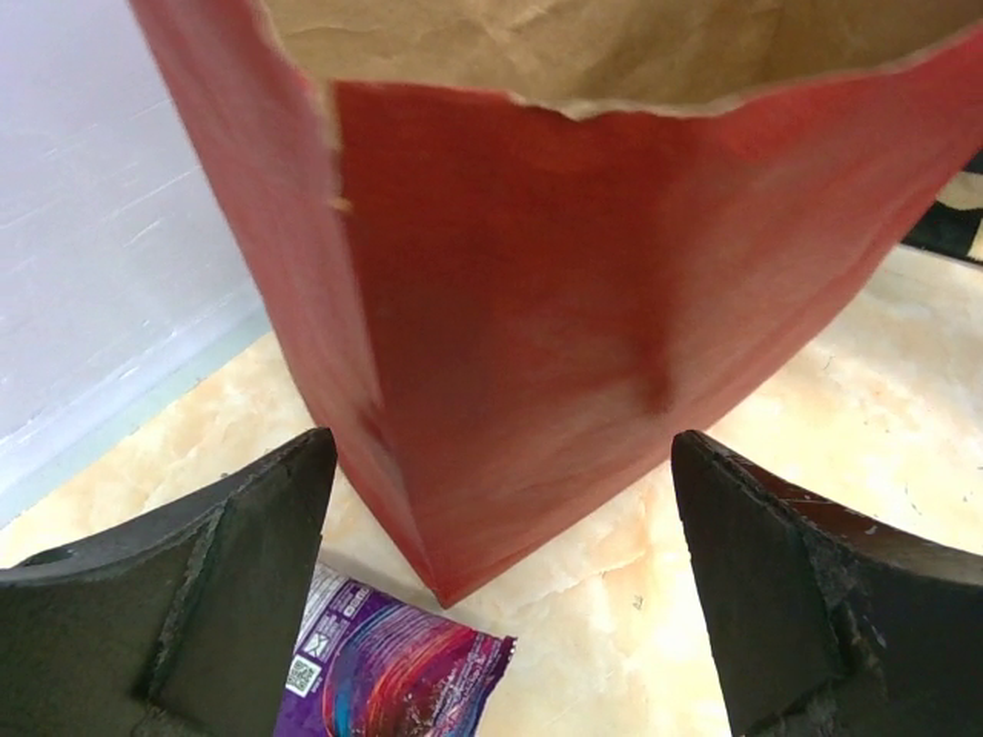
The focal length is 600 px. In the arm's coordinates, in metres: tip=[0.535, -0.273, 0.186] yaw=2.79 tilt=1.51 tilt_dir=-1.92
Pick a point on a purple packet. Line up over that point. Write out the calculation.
Purple packet: pixel (384, 676)
Where the gripper would land: (528, 616)
Error right in the picture ~ -0.056 m
Error up in the picture ~ -0.030 m
Picture right, in the arm's axes = (cos(yaw), sin(yaw)) = (cos(2.79), sin(2.79)) = (-0.939, 0.344)
Picture up, in the arm's axes = (-sin(yaw), cos(yaw)) = (-0.344, -0.939)
Move = error right * picture right + error up * picture up = -0.056 * (-0.939, 0.344) + (-0.030) * (-0.344, -0.939) = (0.063, 0.009) m
Goal = tip + move = (0.535, -0.273) + (0.063, 0.009) = (0.598, -0.264) m
Length of the move = sqrt(0.063**2 + 0.009**2) = 0.064 m
Lined up before the move (within 0.02 m)? 0.064 >= 0.02, so no
